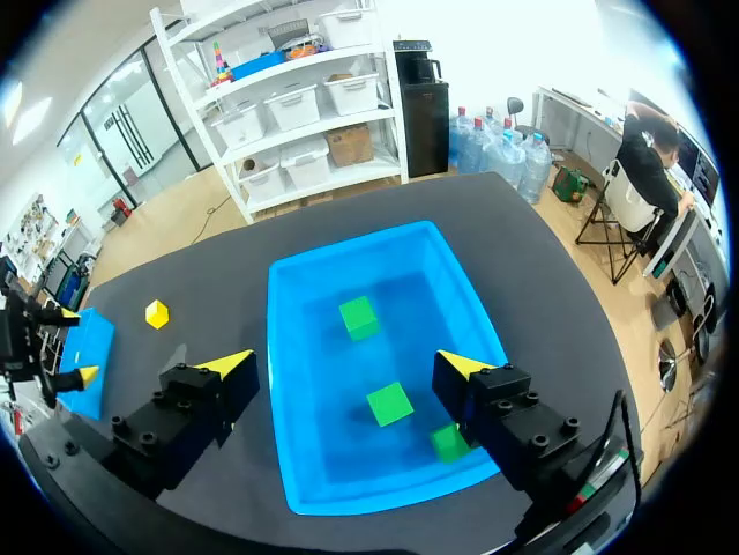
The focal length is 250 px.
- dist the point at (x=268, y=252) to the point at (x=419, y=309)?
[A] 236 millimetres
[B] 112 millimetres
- A
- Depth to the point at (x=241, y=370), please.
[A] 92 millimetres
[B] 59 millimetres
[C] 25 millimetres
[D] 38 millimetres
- A
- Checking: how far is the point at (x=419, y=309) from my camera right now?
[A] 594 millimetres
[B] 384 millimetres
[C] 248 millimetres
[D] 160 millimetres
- C
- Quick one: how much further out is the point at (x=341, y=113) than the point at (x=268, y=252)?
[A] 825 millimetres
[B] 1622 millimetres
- A
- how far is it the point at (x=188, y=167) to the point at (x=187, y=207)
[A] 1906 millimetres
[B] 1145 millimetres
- B
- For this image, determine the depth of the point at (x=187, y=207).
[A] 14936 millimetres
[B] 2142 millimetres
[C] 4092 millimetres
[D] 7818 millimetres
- B
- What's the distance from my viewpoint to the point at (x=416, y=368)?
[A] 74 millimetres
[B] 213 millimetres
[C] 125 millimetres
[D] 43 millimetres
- B
